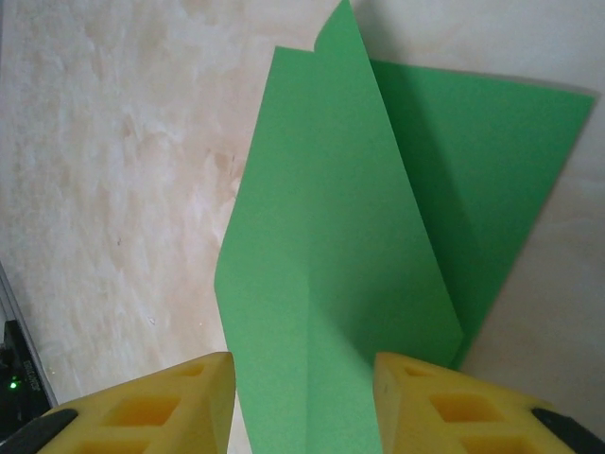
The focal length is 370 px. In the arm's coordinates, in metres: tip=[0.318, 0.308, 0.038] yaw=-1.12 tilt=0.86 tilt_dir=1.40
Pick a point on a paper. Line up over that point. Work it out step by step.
Paper: at (331, 281)
Spot straight below the gripper: (354, 351)
Offset right in the image ≈ -0.008 m
Offset up in the image ≈ 0.020 m
Image right, in the arm's axes = (cos(yaw), sin(yaw)) = (cos(-1.12), sin(-1.12)) = (0.436, -0.900)
Image up, in the arm's axes = (-sin(yaw), cos(yaw)) = (0.900, 0.436)
Move = offset right × image right + offset up × image up = -0.008 × (0.436, -0.900) + 0.020 × (0.900, 0.436) = (0.015, 0.016) m
Goal = tip + move = (0.318, 0.308) + (0.015, 0.016) = (0.333, 0.324) m
Distance to move = √(0.015² + 0.016²) = 0.022 m
Already lined up (within 0.02 m)? 0.022 ≥ 0.02, so no
